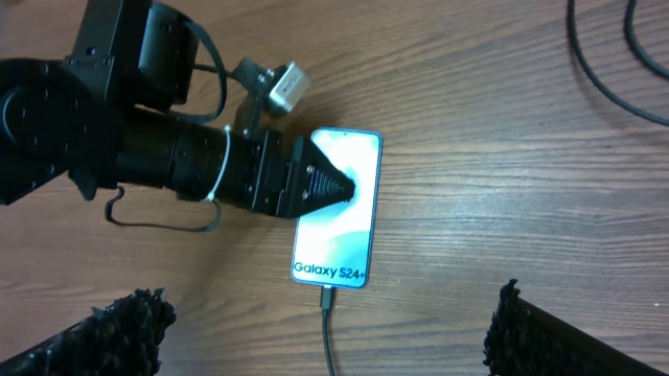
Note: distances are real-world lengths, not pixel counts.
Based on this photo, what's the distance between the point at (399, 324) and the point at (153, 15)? 32.1 centimeters
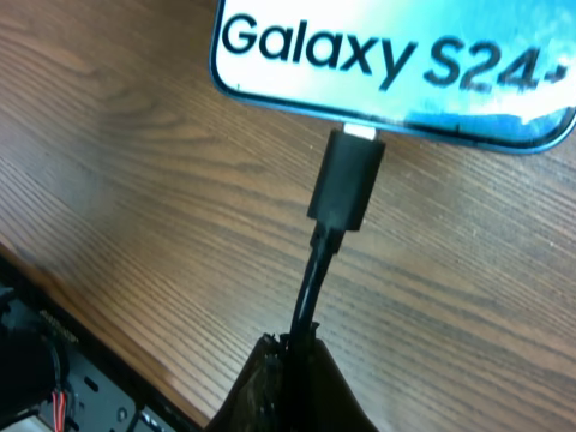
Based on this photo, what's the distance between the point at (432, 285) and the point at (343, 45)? 20.4 centimeters
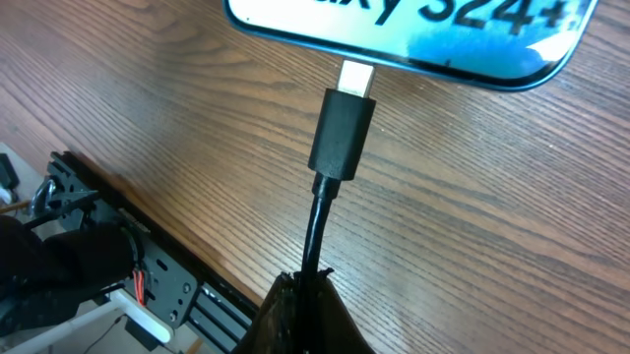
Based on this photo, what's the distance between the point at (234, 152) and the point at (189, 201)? 7.8 centimeters
